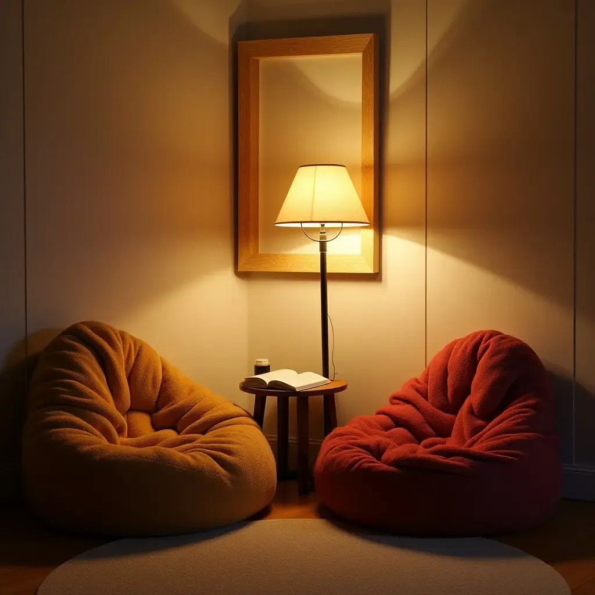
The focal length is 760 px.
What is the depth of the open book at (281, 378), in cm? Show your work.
Edge pixels: (245, 377), (327, 383)
Physical size: about 35.4 cm
Size in the image = sqrt((327 - 245)^2 + (383 - 377)^2) = 82 px
Depth = focal length * physical size / size in the image = 760 * 35.4 / 82 = 328.1 cm
